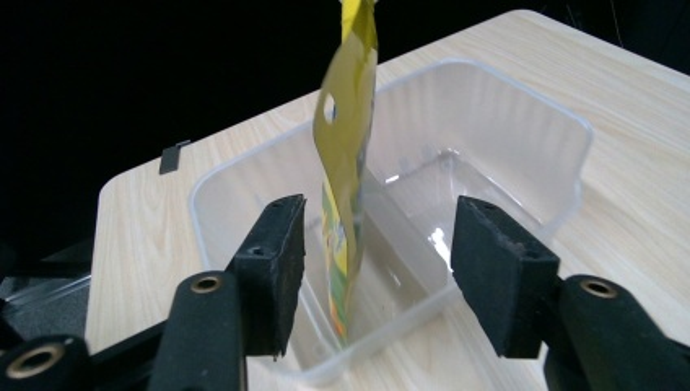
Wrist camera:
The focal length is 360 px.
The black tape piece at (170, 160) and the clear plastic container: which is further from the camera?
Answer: black tape piece
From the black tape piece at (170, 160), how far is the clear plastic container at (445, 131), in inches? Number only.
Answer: 12.4
